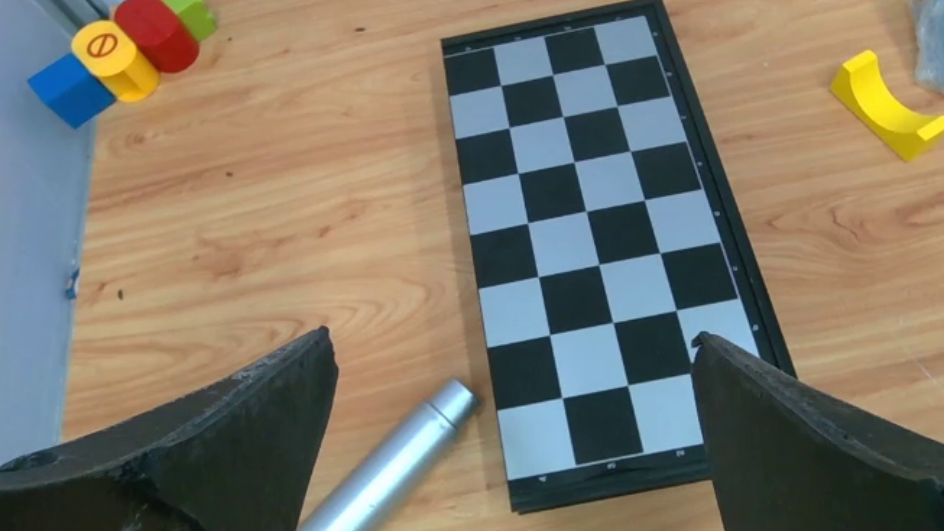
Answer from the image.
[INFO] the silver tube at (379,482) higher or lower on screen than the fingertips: Lower.
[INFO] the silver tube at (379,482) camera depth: 33 cm.
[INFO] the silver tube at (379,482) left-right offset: 7 cm left.
